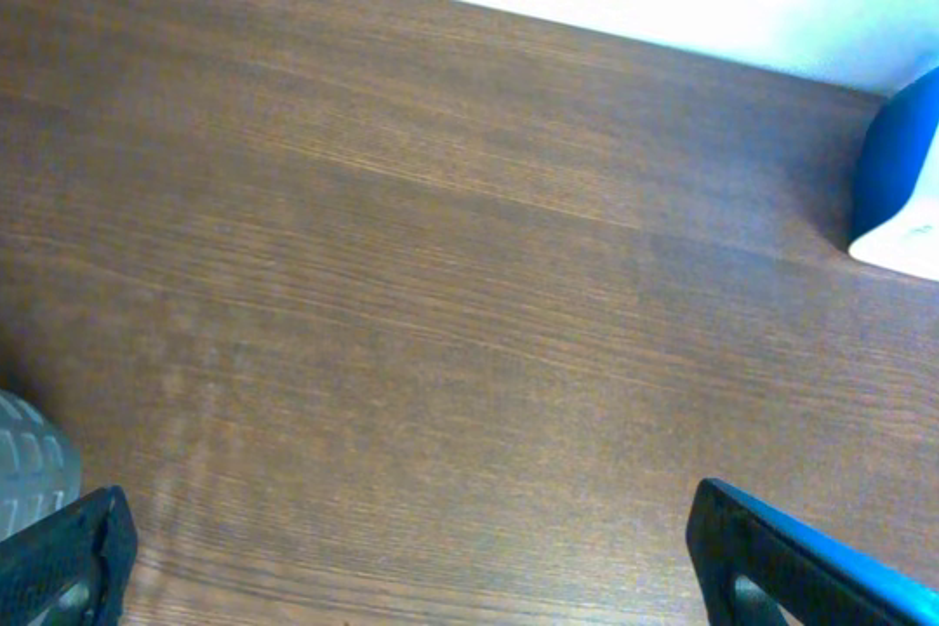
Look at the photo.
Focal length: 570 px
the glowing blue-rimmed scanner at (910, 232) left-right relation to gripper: Right.
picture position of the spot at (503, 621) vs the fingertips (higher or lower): Lower.
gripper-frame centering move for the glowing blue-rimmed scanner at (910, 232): 31.4 cm right, then 3.7 cm down.
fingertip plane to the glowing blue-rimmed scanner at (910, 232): 27.2 cm.
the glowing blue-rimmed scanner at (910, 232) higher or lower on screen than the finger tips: Higher.
